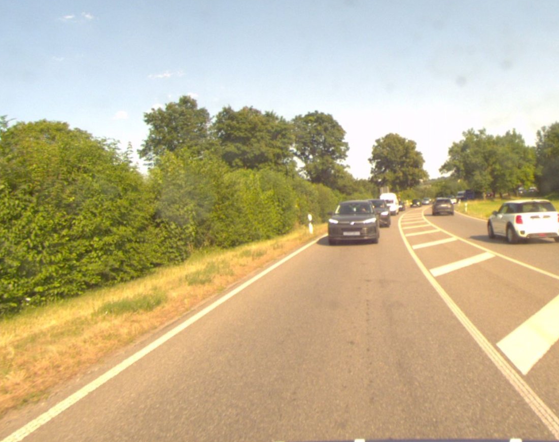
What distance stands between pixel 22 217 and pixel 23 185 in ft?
4.15

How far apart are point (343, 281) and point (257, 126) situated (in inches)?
2432

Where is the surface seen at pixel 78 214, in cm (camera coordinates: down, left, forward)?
(-14, 368, 965)

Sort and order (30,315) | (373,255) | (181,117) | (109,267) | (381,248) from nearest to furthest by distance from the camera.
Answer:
(30,315) < (109,267) < (373,255) < (381,248) < (181,117)

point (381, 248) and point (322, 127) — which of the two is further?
point (322, 127)

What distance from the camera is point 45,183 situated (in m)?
9.68

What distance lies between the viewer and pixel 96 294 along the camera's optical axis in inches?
411

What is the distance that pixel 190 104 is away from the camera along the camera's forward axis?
6515cm

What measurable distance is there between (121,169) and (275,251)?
6.25 meters

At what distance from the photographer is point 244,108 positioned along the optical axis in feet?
235

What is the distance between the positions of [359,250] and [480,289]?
7.44 meters

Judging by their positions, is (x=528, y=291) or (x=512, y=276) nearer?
(x=528, y=291)

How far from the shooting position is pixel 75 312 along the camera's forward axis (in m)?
8.59

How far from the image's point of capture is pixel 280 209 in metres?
23.8

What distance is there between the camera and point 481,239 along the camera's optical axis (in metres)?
16.8

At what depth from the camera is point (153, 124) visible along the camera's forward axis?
219ft

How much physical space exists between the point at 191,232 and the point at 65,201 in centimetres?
583

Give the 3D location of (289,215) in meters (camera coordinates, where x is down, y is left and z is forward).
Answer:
(-0.27, -0.79, 24.33)

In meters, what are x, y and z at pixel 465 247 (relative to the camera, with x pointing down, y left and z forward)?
(0.90, -6.38, 14.79)

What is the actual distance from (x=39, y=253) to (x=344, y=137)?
6752 centimetres

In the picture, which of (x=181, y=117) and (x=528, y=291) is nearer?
(x=528, y=291)

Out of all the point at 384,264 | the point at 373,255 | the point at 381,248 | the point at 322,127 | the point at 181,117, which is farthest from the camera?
the point at 322,127

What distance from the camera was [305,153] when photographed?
7630 cm
